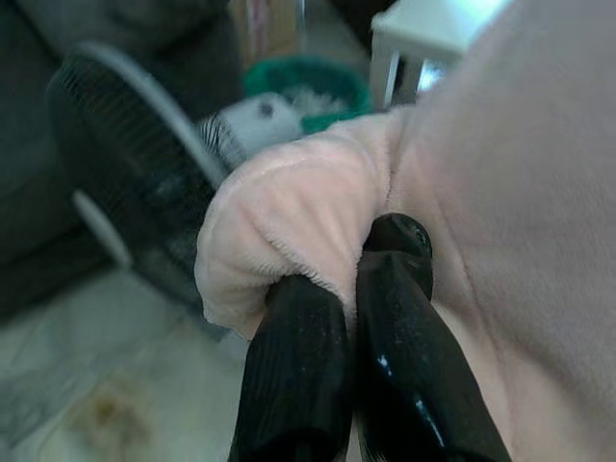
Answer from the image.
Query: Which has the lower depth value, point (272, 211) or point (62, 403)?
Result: Should be point (272, 211).
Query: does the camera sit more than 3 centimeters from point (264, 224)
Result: Yes.
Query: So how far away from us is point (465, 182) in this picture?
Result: Estimated at 9.4 centimeters.
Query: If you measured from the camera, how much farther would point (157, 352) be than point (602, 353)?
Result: The gap is 72.1 centimeters.
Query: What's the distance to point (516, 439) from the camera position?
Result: Approximately 7.9 centimeters.
